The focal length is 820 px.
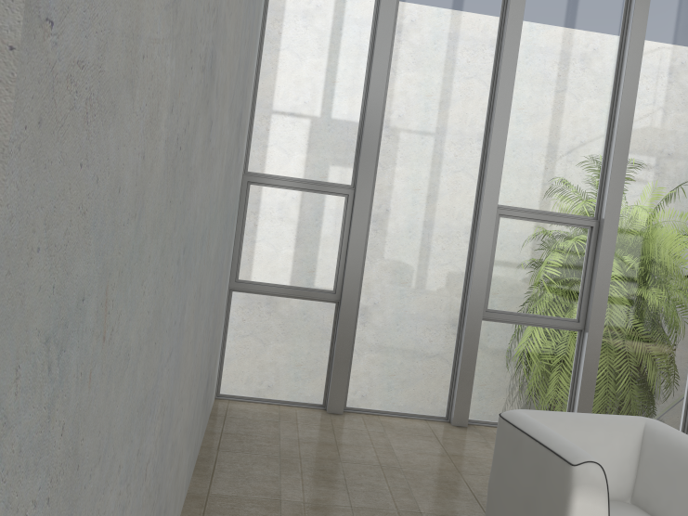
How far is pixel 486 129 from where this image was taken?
19.5 feet

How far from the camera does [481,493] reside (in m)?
4.62

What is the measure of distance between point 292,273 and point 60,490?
4.73m

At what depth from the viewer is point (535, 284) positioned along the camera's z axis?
6.06 meters

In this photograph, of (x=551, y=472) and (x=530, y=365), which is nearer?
(x=551, y=472)

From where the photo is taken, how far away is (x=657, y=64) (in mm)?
5999

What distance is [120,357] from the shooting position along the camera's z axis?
61.1 inches

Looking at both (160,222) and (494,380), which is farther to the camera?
(494,380)

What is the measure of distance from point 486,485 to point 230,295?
7.34 ft

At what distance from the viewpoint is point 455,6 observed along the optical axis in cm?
584

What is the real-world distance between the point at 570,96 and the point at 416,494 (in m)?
3.14

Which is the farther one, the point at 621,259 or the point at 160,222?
the point at 621,259

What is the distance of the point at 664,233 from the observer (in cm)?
611

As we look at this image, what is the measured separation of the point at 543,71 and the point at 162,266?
4590mm

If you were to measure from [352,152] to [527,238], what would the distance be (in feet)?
4.72

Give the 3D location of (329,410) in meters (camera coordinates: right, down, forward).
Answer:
(-0.10, 1.08, 5.90)

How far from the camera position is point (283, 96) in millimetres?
5799

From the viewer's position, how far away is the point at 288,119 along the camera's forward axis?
581 cm

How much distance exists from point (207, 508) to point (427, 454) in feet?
5.69

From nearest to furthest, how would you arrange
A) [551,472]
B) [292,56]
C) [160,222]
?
[160,222] → [551,472] → [292,56]

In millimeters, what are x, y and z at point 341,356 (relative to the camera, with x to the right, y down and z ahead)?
(-19, 701, 5872)

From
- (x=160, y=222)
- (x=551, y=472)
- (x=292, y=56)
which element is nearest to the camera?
(x=160, y=222)

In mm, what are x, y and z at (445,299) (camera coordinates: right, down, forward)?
(741, 301, 6017)
